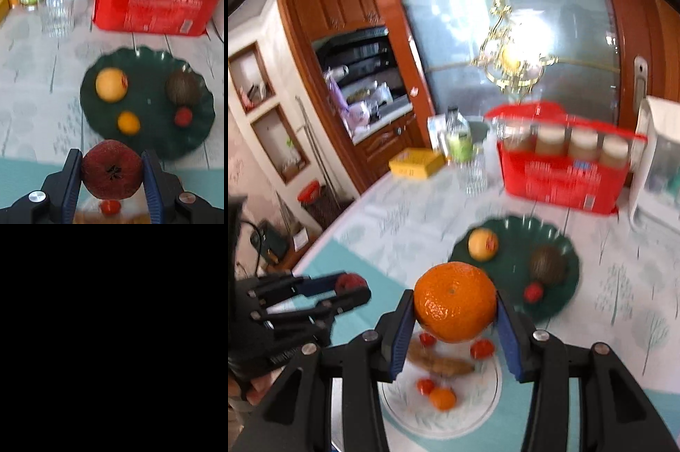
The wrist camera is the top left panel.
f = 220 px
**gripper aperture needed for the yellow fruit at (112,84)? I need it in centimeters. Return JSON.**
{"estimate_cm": 5.3}

